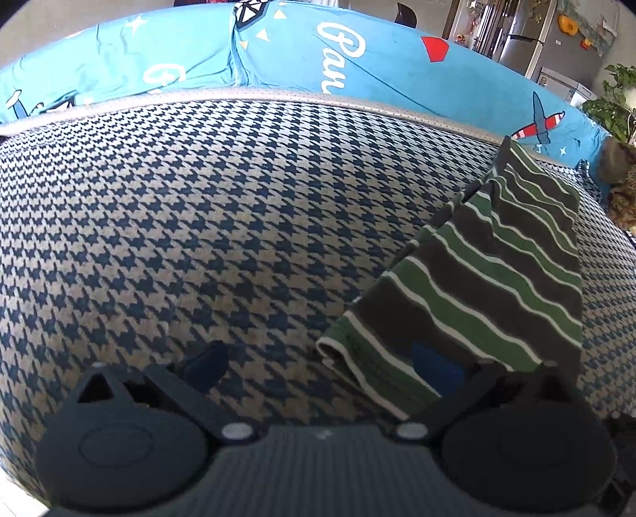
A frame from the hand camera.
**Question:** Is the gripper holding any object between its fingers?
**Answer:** No, the gripper does not appear to be holding anything.

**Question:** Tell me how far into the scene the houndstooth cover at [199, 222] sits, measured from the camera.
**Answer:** about 22.9 cm

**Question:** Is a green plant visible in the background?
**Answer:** Yes, it is.

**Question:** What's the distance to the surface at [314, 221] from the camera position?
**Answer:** about 25.2 cm

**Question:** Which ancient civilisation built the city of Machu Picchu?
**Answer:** Machu Picchu was built by the Inca civilisation.

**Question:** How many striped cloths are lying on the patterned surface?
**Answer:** There is one striped cloth on the surface.

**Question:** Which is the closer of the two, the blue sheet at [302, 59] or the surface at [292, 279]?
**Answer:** the surface at [292, 279]

